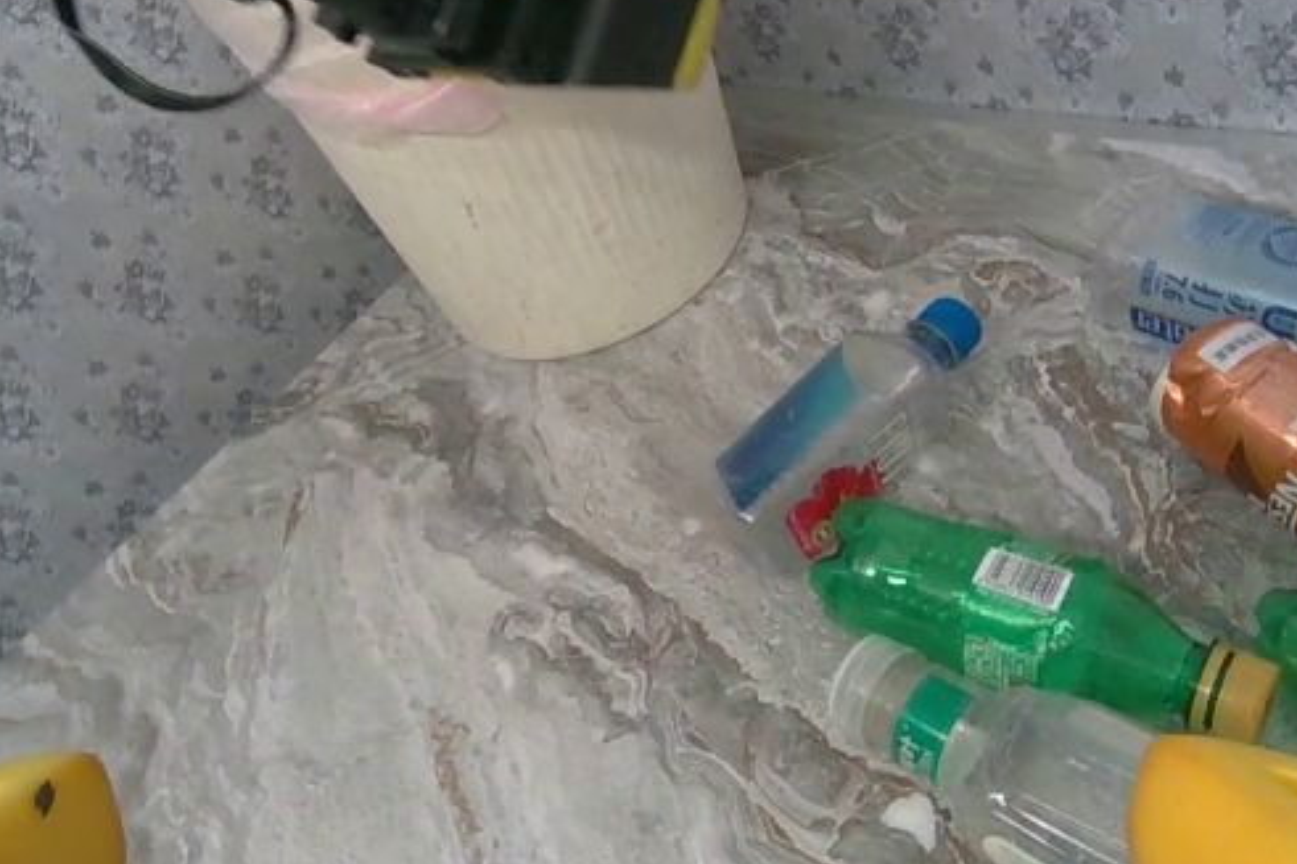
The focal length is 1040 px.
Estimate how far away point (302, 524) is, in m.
0.629
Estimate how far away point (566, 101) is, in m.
0.519
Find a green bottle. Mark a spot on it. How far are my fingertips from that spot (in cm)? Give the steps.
Where the fingertips would meet: pixel (625, 796), depth ≈ 9.3 cm
Green bottle: pixel (999, 609), depth ≈ 36.6 cm
Ahead = object depth − fingertip depth = 36.6 − 9.3 = 27.3 cm
Right of the fingertips ≈ 13.6 cm
Down from the fingertips ≈ 3.7 cm
Total distance = √(ahead² + right² + down²) = √(27.3² + 13.6² + 3.7²) = 30.7 cm
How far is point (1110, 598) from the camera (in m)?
0.356
